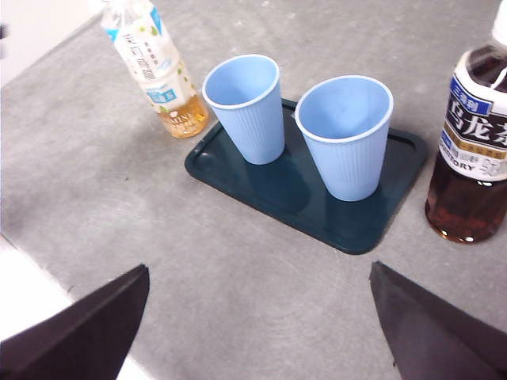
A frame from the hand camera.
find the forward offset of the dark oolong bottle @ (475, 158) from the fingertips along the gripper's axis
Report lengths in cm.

About 12.8 cm.

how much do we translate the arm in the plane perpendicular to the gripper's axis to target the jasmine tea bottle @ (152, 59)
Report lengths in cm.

Left: 12.5 cm and up: 6.1 cm.

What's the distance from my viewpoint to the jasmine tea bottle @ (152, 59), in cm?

About 41.6 cm.

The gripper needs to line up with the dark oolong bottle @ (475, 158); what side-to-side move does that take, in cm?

Right: 14.4 cm.

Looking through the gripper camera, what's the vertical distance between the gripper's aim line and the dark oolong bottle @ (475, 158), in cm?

Up: 0.4 cm.

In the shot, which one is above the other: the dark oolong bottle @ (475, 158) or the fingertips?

The dark oolong bottle @ (475, 158).

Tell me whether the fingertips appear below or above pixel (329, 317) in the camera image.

Above.

